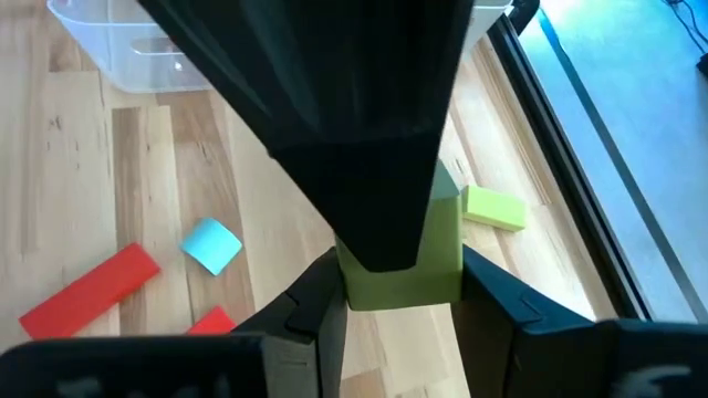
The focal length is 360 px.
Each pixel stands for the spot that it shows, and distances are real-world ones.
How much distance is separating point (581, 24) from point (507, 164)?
221.6 centimetres

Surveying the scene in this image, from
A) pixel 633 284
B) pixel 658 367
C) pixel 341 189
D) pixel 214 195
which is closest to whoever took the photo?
pixel 658 367

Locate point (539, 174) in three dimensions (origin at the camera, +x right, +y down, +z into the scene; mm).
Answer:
(190, -28, 381)

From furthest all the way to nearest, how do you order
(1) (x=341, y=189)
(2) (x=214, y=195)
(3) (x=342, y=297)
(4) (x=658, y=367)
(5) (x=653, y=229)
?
1. (5) (x=653, y=229)
2. (2) (x=214, y=195)
3. (3) (x=342, y=297)
4. (1) (x=341, y=189)
5. (4) (x=658, y=367)

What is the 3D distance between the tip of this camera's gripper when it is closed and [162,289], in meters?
0.214

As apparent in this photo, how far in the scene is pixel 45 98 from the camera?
286mm

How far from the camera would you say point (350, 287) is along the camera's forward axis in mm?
88

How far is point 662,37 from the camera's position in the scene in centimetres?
219.0

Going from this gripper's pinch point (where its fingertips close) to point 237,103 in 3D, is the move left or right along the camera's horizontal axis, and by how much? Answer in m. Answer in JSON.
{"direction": "left", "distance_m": 0.028}

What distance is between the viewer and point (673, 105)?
6.361 ft

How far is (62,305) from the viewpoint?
22.4cm

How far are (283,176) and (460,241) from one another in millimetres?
245

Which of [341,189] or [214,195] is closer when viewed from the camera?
[341,189]

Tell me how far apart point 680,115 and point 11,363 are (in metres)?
2.627

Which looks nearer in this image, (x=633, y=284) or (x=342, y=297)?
(x=342, y=297)

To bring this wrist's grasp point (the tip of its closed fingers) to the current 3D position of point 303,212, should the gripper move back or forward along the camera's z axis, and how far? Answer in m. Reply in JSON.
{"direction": "forward", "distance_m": 0.193}

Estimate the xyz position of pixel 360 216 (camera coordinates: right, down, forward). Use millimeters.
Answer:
(0, 3, 66)

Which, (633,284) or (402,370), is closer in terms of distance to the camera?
(402,370)

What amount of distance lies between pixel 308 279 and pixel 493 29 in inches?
18.17

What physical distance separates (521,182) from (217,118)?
0.304m

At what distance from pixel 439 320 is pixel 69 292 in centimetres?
26.4

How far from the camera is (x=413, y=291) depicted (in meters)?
0.088

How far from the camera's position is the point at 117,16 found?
33.2cm

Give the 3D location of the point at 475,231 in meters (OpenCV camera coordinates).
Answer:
(0.107, 0.029, 0.335)

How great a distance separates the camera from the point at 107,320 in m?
0.238

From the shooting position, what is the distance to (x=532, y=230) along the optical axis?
35.2 cm

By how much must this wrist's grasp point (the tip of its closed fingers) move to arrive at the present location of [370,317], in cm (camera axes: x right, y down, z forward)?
(-0.3, 7.4, 17.2)
